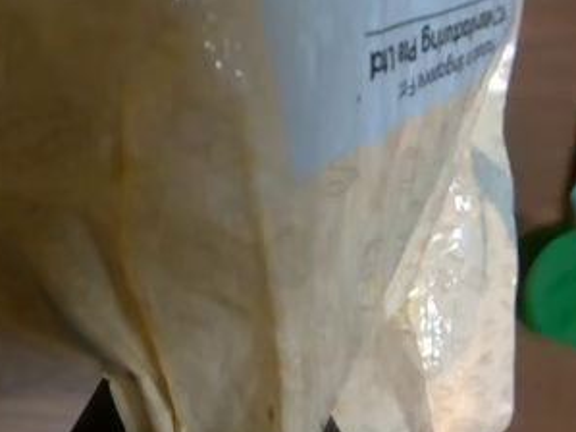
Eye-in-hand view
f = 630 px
Query: Tell me the distance from the viewpoint to point (511,80). Round it.
Result: Around 47 centimeters.
Query: How far is point (526,373) from where the picture was taken? Round it.
Result: Around 48 centimeters.
Query: How far is point (513,105) from point (538,97)? Round it.
Result: Around 2 centimeters.
Query: Estimate how far point (573,396) lies from point (536,159) in the physical scene. Round it.
Result: Around 18 centimeters.
Query: Estimate depth: point (573,396). Round it.
Result: Around 49 centimeters.
Query: Find the depth of point (513,105). Round it.
Result: Around 47 centimeters.
